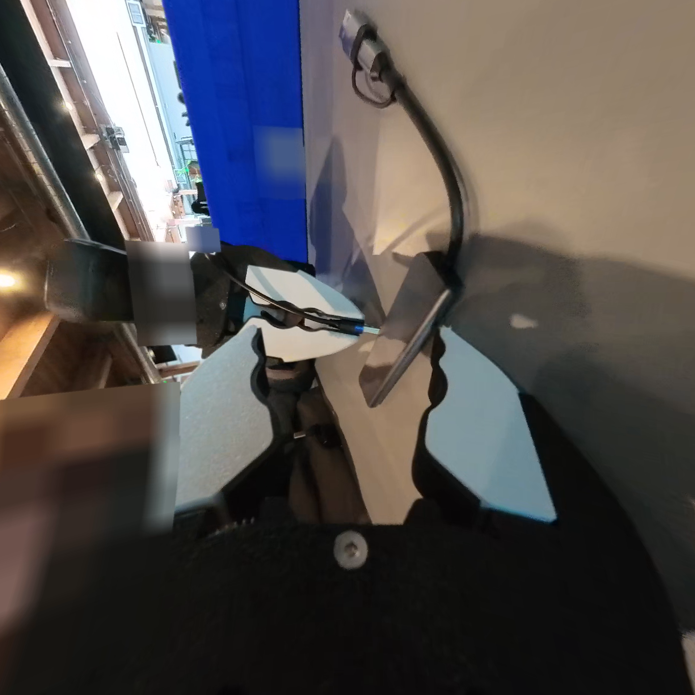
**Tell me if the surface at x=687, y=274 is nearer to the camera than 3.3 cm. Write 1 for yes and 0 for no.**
0

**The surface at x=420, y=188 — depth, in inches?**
5.5

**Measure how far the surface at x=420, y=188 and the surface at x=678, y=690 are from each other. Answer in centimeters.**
15.9

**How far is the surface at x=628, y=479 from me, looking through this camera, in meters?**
0.080

